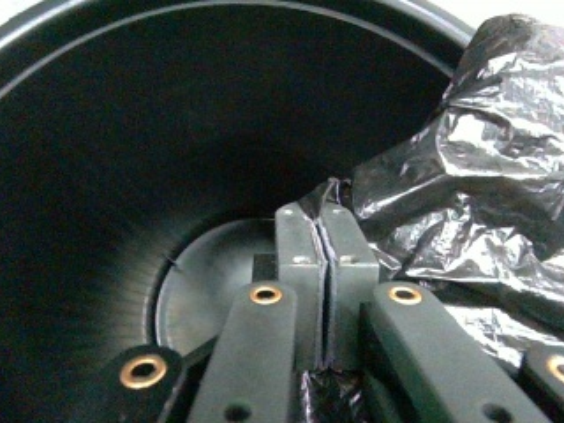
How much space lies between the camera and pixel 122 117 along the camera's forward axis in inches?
7.16

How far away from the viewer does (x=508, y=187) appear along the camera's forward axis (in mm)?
88

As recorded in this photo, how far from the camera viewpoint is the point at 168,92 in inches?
7.27

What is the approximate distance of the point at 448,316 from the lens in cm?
6.6

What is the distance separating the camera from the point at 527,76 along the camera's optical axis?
0.097 metres

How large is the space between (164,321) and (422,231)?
7.91 inches

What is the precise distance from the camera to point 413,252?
0.298ft

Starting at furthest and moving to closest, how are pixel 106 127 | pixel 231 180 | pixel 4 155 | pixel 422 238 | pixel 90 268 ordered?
pixel 231 180 → pixel 90 268 → pixel 106 127 → pixel 4 155 → pixel 422 238

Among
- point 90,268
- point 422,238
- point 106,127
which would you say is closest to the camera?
point 422,238

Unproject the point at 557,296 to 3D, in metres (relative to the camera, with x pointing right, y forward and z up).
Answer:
(0.058, 0.081, -0.018)

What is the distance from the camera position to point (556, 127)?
0.093 m

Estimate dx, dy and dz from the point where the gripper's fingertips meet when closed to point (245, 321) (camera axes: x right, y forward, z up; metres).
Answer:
(-0.013, -0.047, -0.012)

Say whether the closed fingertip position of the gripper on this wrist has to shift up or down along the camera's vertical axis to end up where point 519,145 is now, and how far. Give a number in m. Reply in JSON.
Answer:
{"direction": "up", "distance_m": 0.022}

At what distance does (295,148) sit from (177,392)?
180mm

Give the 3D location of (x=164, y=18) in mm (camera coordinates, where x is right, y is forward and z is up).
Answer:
(-48, 157, 80)

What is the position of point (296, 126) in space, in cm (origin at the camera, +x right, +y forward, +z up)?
(0.8, 21.0, 4.7)

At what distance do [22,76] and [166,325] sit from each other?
0.164 metres

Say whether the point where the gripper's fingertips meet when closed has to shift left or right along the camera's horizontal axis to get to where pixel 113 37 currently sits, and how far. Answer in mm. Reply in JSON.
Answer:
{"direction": "left", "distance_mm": 76}

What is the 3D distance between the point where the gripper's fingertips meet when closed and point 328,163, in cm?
11.6

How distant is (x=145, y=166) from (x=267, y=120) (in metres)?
0.071

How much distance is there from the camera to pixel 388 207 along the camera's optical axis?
0.313 ft

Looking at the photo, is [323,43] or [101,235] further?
[101,235]

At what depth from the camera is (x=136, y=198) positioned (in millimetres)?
214

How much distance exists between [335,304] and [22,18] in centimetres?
14.9

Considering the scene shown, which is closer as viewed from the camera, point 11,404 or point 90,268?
point 11,404

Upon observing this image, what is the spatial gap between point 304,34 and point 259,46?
0.069 feet

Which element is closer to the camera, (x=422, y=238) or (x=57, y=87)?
(x=422, y=238)
